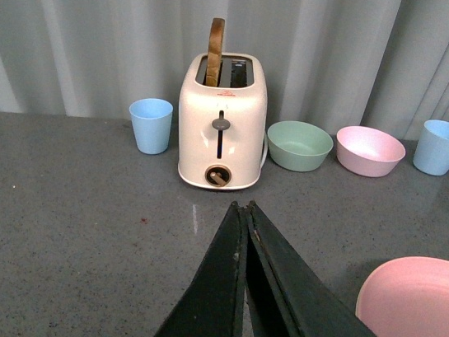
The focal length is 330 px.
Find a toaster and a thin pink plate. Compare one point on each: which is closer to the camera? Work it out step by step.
Toaster: at (222, 147), depth ≈ 46.7 cm
Thin pink plate: at (413, 296), depth ≈ 37.8 cm
Compare the depths: 37.8 < 46.7
Answer: thin pink plate
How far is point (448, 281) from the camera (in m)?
0.39
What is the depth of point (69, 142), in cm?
63.7
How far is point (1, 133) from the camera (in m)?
0.65
